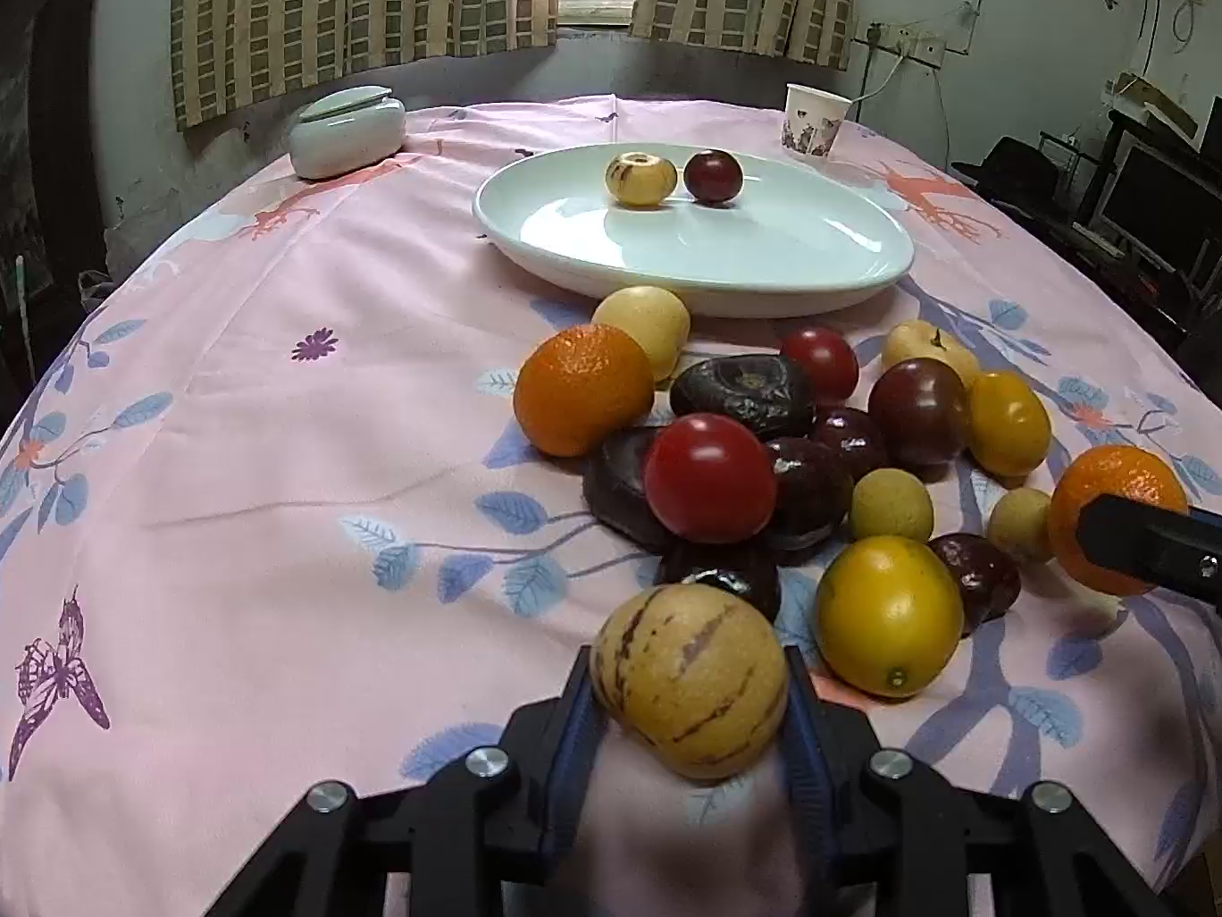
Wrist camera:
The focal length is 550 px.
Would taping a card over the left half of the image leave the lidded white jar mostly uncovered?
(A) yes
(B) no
(B) no
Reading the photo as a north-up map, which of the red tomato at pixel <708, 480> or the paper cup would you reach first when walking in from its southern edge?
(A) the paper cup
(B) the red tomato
(B) the red tomato
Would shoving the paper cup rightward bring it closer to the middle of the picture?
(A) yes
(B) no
(B) no
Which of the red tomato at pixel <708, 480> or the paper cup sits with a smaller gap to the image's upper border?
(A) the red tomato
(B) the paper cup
(B) the paper cup
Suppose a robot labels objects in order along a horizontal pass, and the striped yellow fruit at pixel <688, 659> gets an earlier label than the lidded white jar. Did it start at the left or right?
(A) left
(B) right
(B) right
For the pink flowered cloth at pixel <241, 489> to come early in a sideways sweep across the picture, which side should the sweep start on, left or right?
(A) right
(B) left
(B) left
